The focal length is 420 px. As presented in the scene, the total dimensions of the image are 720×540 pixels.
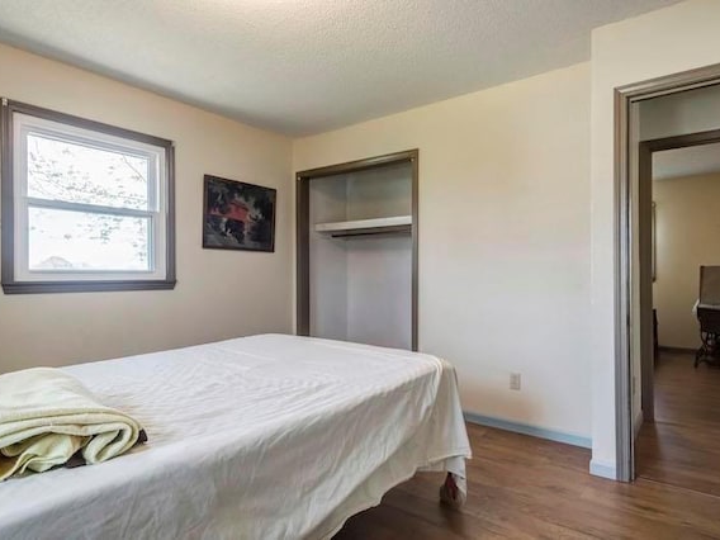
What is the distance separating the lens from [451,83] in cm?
301

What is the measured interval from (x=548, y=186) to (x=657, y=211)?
4.75m

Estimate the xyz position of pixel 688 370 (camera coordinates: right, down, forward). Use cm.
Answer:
(384, 118, 484)

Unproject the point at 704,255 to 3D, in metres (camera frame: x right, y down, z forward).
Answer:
(4.94, -0.21, 5.94)

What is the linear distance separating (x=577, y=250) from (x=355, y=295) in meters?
2.64

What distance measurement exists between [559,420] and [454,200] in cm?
173

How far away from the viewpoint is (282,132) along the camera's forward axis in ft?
13.5

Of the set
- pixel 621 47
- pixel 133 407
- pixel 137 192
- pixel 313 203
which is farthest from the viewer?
pixel 313 203

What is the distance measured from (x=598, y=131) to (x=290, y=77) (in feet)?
6.52

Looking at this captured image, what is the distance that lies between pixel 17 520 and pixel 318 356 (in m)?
1.40

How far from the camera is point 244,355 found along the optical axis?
7.01 feet

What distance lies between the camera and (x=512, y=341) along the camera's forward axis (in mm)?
2999

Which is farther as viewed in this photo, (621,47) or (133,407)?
(621,47)

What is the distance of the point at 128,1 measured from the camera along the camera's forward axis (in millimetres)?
2063

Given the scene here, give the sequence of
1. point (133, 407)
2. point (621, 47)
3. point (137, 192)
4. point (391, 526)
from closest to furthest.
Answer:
1. point (133, 407)
2. point (391, 526)
3. point (621, 47)
4. point (137, 192)

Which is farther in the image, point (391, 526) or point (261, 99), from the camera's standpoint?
point (261, 99)

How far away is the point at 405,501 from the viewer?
2055mm

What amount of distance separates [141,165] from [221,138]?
29.0 inches

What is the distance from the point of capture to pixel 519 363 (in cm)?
297

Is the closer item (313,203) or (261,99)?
(261,99)

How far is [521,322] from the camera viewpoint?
117 inches

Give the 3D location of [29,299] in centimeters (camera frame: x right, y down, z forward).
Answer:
(-200, 18, 258)

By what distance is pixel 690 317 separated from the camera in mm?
6074
